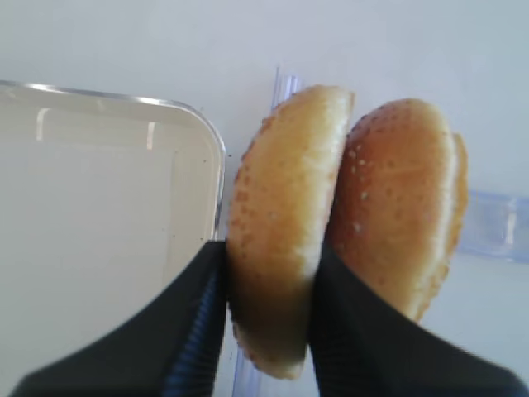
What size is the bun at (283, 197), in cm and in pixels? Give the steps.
Real span ≈ 7.8 cm
Opposite edges: (252, 361), (304, 90)
Span in pixels = sqrt((304 - 252)^2 + (361 - 90)^2) = 276 px
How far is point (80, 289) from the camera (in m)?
0.232
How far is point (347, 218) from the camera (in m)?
0.141
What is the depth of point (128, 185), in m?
0.224
